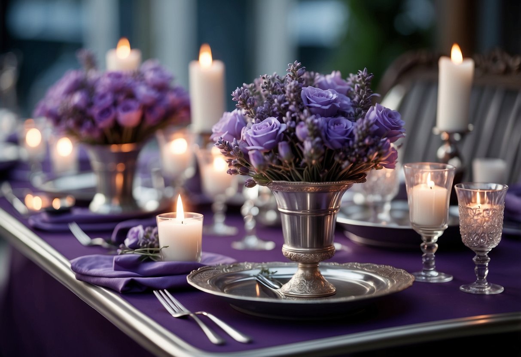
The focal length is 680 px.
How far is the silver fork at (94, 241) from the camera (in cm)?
152.5
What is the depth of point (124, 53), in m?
2.158
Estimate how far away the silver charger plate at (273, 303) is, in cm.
109.2
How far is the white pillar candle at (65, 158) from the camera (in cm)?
226.4
